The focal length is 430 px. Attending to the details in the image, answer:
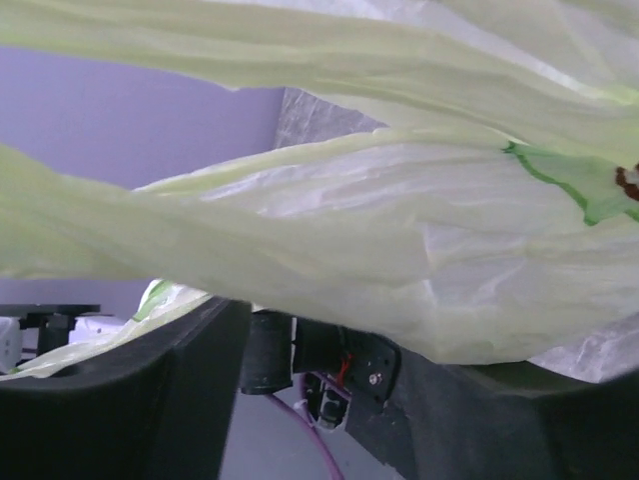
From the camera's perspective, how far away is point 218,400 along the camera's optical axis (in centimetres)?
11.2

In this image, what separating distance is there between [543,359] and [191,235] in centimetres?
31.7

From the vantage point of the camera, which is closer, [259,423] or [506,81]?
[506,81]

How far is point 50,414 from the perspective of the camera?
49 mm

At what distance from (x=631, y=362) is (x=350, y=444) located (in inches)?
11.73

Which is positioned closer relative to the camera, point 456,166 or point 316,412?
point 456,166

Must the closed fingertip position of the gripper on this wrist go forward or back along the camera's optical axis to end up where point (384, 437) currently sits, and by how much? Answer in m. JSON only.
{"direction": "forward", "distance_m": 0.279}

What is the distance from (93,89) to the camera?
22.18 inches

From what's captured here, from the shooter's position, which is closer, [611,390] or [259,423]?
[611,390]

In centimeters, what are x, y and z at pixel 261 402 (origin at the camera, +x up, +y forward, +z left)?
(-23.5, 63.3, 8.4)

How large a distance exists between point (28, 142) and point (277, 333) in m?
0.396

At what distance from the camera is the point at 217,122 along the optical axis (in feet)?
2.170

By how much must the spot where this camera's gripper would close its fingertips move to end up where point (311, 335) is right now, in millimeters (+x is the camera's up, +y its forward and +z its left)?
(-83, 311, 10)

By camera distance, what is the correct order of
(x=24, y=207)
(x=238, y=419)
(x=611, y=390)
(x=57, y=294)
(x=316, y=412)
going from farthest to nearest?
(x=238, y=419)
(x=57, y=294)
(x=316, y=412)
(x=24, y=207)
(x=611, y=390)

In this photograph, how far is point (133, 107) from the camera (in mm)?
594

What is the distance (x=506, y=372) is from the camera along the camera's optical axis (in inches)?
2.89

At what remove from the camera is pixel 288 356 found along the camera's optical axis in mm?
425

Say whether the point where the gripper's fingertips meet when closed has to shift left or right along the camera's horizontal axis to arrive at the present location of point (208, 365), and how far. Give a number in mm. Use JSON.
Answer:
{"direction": "left", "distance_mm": 27}

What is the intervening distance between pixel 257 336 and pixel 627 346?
0.295 metres

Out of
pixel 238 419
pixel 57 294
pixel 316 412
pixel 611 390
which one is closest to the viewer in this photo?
pixel 611 390

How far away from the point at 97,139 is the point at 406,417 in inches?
20.11

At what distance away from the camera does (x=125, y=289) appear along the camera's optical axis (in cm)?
64.2

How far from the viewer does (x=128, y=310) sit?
0.647 metres

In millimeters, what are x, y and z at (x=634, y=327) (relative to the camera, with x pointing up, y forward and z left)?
(-57, 272, -206)

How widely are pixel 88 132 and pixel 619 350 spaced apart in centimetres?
61.8

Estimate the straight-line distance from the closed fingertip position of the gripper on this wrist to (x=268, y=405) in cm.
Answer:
51.7

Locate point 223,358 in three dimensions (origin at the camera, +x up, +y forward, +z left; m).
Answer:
(-0.032, 0.117, 0.026)
